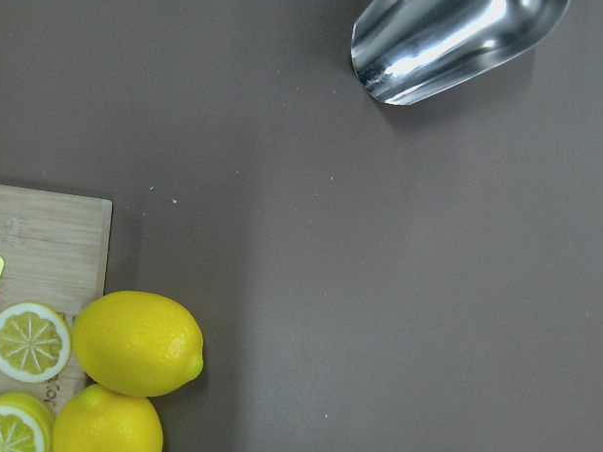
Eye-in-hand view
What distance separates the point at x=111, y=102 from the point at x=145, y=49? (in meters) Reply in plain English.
Estimated: 0.047 meters.
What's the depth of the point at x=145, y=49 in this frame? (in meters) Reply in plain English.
About 0.335 meters from the camera.
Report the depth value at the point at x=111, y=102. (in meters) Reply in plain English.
Maybe 0.337 meters.
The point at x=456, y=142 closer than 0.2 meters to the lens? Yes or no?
no
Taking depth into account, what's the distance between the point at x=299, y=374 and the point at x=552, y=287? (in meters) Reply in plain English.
About 0.206 meters, straight-line.
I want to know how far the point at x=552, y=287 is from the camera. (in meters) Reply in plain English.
It's roughly 0.342 meters from the lens.
